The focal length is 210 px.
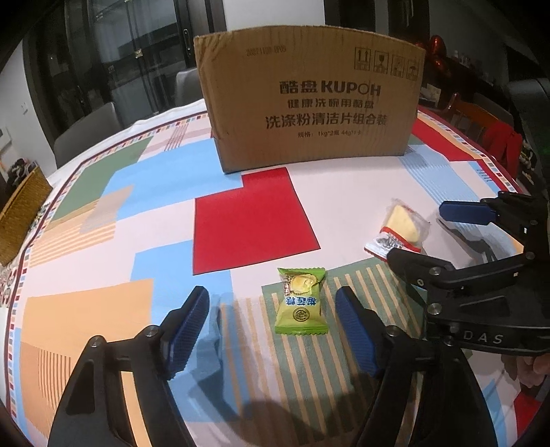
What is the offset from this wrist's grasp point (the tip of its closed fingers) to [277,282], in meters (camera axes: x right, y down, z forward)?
(0.003, -0.002, 0.010)

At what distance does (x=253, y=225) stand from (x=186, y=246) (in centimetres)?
5.9

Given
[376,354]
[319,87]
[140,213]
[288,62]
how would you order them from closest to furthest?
[376,354]
[288,62]
[319,87]
[140,213]

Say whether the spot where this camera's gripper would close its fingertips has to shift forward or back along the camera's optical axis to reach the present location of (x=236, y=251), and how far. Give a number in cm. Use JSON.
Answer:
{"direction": "forward", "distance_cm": 2.8}

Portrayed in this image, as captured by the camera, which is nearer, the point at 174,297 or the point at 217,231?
the point at 174,297

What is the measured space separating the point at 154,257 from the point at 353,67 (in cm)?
24.7

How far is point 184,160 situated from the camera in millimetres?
262

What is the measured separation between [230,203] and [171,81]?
1442mm

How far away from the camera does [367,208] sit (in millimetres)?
176

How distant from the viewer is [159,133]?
1.222 feet

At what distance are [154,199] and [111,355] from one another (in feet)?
0.628

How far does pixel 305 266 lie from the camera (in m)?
0.146

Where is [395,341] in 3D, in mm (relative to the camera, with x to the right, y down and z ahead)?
(48, 42, 65)

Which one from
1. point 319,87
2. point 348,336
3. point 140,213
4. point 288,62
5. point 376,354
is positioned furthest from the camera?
point 140,213

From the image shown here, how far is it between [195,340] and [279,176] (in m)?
0.170

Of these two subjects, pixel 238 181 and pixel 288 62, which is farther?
pixel 238 181

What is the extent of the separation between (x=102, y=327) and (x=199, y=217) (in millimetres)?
135

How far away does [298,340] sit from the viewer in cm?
11.4

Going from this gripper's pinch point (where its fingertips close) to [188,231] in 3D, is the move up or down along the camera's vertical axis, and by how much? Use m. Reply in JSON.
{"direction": "up", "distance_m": 0.036}

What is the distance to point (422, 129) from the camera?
30.3 cm

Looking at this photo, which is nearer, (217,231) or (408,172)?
(217,231)

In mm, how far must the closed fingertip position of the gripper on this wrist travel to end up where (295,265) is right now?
27

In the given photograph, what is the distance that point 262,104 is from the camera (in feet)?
0.544

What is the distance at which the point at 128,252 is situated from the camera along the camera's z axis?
167 millimetres

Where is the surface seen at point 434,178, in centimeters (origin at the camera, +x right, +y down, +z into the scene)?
(20.1, -6.9, 20.1)

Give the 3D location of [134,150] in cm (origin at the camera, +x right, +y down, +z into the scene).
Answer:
(-28.0, -16.9, 33.7)

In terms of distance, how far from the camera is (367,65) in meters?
0.136
